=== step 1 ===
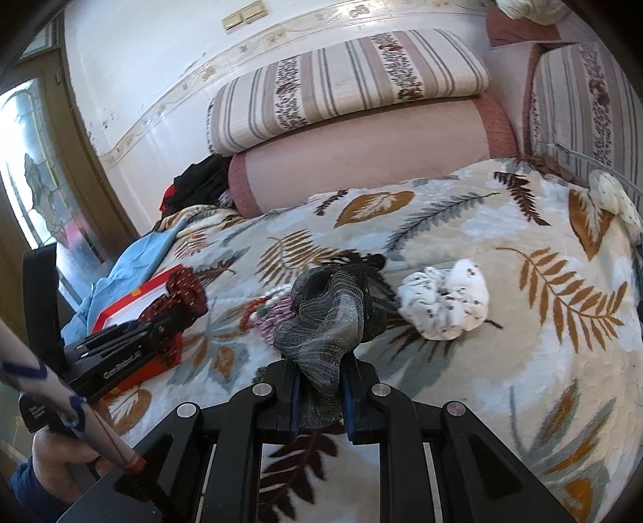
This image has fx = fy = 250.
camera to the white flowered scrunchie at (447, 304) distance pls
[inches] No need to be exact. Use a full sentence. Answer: Measured from the camera, the white flowered scrunchie at (447, 304) is 7 in away.
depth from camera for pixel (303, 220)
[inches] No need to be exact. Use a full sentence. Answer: Along the camera's viewing axis, pixel (303, 220) is 19 in out.
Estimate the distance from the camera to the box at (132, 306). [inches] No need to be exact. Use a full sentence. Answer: Along the camera's viewing axis, the box at (132, 306) is 17 in out.
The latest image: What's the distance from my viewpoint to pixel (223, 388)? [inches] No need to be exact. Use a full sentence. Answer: Pixel (223, 388) is at a depth of 9 in.
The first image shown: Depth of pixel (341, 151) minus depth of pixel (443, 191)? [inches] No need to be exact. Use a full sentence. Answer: The depth of pixel (341, 151) exceeds that of pixel (443, 191) by 5 in.
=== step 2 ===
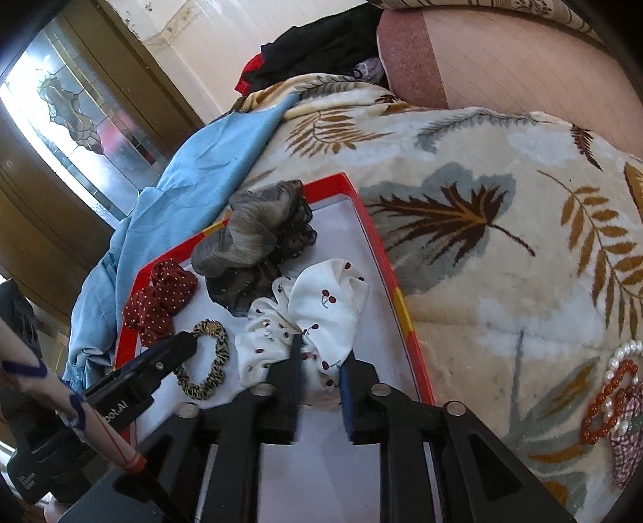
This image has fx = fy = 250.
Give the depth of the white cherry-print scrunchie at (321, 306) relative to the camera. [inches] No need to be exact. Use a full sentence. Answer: The white cherry-print scrunchie at (321, 306) appears at a camera distance of 4 in.
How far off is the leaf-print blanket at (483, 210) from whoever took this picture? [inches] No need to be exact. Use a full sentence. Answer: From the lens, the leaf-print blanket at (483, 210) is about 6 in away.
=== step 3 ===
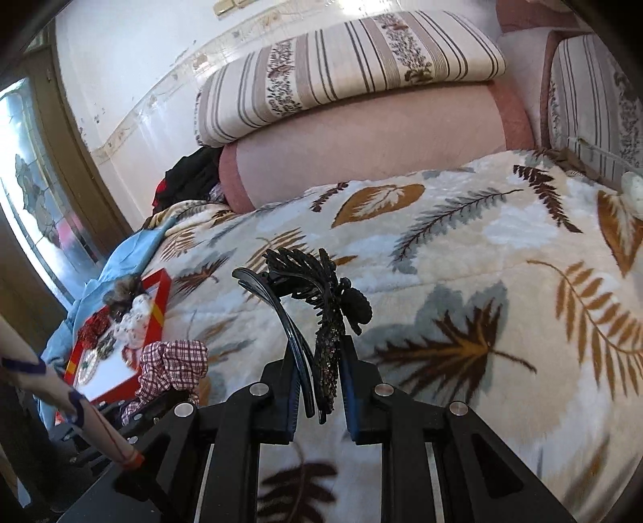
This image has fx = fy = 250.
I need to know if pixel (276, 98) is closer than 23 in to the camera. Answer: Yes
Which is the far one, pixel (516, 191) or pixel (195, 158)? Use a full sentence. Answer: In this photo, of pixel (516, 191) and pixel (195, 158), the more distant one is pixel (195, 158).
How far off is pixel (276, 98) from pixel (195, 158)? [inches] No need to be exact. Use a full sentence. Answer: As the crow flies, pixel (195, 158) to pixel (276, 98) is 18 in.
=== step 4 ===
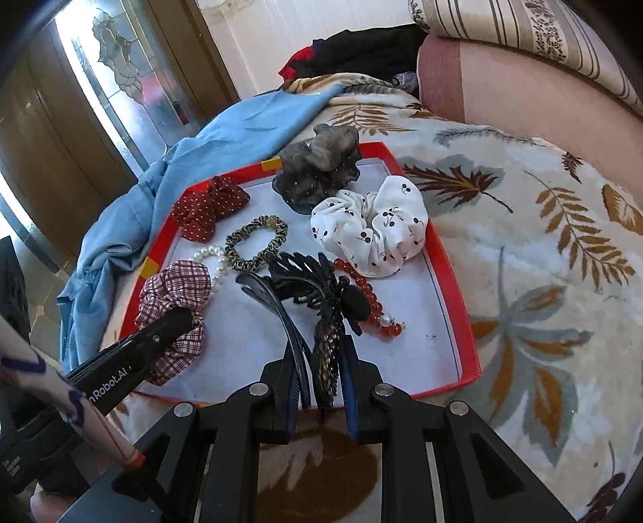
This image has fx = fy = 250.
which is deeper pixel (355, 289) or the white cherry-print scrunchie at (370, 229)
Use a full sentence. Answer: From the camera's viewpoint, the farther of pixel (355, 289) and the white cherry-print scrunchie at (370, 229) is the white cherry-print scrunchie at (370, 229).
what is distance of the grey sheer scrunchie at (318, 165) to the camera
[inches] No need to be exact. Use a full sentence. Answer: Measured from the camera, the grey sheer scrunchie at (318, 165) is 7 in away.
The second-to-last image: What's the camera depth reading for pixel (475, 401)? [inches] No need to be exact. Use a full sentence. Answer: Seen from the camera, pixel (475, 401) lies at a depth of 5 in.
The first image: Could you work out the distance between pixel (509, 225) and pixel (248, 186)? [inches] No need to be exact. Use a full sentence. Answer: The distance from pixel (509, 225) to pixel (248, 186) is 24 in.
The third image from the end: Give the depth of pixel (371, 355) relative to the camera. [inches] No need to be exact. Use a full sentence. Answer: In camera coordinates, pixel (371, 355) has a depth of 5 in.
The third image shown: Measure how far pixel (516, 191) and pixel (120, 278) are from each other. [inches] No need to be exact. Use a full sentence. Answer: The actual distance between pixel (516, 191) and pixel (120, 278) is close to 25 in.
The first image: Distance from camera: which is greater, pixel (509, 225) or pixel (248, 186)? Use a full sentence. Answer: Looking at pixel (509, 225) and pixel (248, 186), the one further back is pixel (248, 186).
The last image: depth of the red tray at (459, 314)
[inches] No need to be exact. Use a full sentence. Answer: The distance from the camera to the red tray at (459, 314) comes out to 5 in.
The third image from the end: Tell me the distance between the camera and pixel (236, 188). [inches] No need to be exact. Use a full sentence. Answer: Pixel (236, 188) lies at roughly 12 in from the camera.
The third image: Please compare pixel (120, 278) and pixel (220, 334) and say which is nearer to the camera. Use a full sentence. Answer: In the comparison between pixel (120, 278) and pixel (220, 334), the closer to the camera is pixel (220, 334).
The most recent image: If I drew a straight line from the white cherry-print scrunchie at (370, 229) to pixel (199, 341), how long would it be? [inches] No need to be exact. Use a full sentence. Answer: The actual distance between the white cherry-print scrunchie at (370, 229) and pixel (199, 341) is close to 5 in.
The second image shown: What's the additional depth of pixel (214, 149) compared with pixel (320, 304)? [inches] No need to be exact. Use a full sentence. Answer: From the camera, pixel (214, 149) is more distant than pixel (320, 304) by 12 in.
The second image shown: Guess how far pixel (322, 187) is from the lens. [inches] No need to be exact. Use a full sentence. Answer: In camera coordinates, pixel (322, 187) has a depth of 8 in.
